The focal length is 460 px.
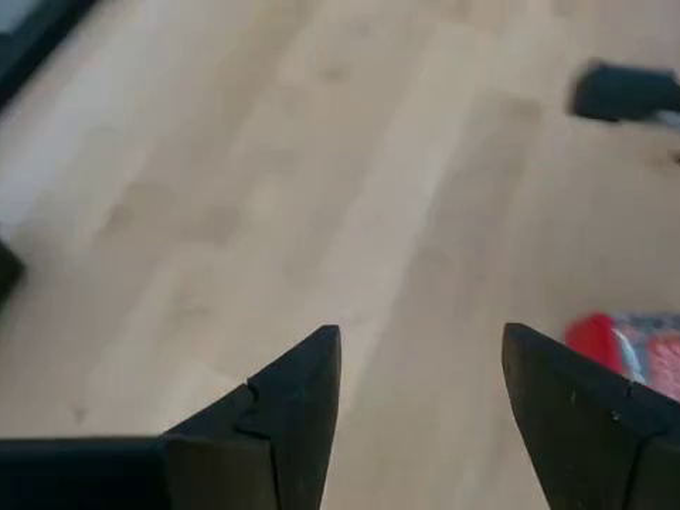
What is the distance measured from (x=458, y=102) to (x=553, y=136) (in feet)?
0.228

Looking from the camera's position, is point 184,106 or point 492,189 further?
point 184,106

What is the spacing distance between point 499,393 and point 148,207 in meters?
0.241

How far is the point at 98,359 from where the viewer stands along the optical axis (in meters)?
0.266

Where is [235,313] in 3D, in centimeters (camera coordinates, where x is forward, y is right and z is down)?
(27.1, -6.0, 3.4)

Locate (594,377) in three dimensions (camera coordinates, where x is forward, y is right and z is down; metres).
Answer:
(0.072, 0.042, 0.020)

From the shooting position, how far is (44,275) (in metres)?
0.287

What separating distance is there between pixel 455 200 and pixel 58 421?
0.259m

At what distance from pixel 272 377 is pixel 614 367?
0.198 m

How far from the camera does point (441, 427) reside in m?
0.241

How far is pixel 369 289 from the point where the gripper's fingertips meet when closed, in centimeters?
16.3

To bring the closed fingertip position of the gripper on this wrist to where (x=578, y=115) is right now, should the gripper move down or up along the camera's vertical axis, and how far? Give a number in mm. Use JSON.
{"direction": "up", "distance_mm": 76}

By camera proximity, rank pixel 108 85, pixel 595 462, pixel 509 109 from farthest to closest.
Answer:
pixel 108 85 > pixel 509 109 > pixel 595 462

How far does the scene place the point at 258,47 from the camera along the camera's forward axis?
346 millimetres

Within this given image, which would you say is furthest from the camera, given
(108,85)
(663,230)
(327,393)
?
(108,85)

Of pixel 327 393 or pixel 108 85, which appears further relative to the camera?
pixel 108 85

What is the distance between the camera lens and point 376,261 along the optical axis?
0.913ft

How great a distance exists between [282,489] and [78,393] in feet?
0.790

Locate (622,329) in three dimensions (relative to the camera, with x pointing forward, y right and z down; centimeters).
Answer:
(21.8, 14.2, 3.7)

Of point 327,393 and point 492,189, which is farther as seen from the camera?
point 492,189

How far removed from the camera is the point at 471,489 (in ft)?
0.750

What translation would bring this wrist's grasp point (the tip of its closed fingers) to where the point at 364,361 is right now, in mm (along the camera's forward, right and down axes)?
(148, -5, 40)

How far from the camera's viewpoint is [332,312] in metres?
0.268

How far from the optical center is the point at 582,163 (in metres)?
0.295

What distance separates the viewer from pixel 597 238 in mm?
275

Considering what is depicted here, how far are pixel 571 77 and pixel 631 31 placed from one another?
0.231 ft

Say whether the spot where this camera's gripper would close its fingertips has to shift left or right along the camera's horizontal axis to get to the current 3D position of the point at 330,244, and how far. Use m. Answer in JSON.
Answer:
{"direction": "left", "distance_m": 0.024}
